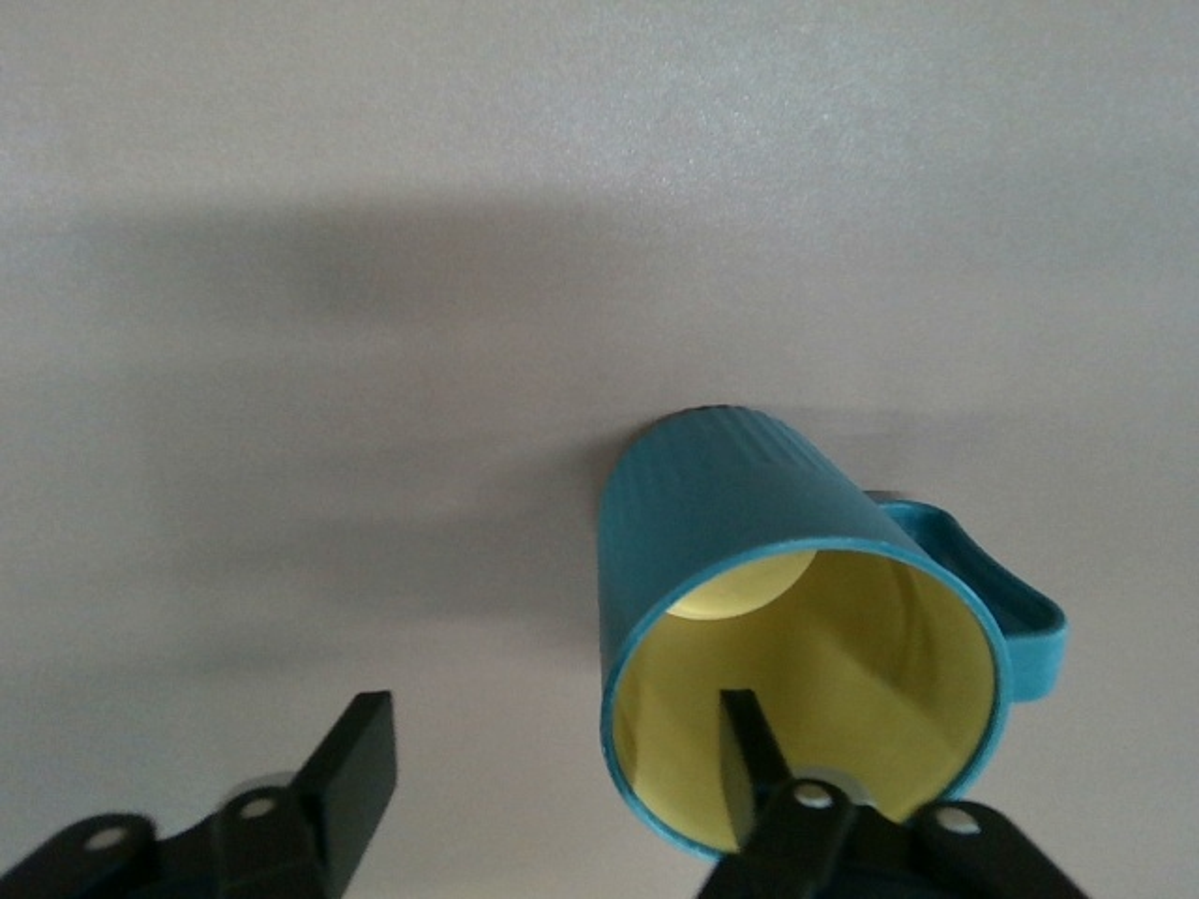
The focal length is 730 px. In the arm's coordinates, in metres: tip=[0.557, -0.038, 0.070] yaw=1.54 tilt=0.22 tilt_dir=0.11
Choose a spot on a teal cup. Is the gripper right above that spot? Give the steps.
Teal cup: at (885, 641)
Going straight down, the gripper lands at: (560, 568)
Error right in the picture: about 0.085 m
Error up in the picture: about 0.002 m
Picture right, in the arm's axes = (cos(yaw), sin(yaw)) = (cos(1.54), sin(1.54)) = (0.031, 1.000)
Picture up, in the arm's axes = (-sin(yaw), cos(yaw)) = (-1.000, 0.031)
Move = error right * picture right + error up * picture up = 0.085 * (0.031, 1.000) + 0.002 * (-1.000, 0.031) = (0.001, 0.085) m
Target = tip + move = (0.557, -0.038) + (0.001, 0.085) = (0.558, 0.047) m
Distance to move = sqrt(0.001^2 + 0.085^2) = 0.085 m
Lined up (within 0.02 m)? 0.085 >= 0.02, so no
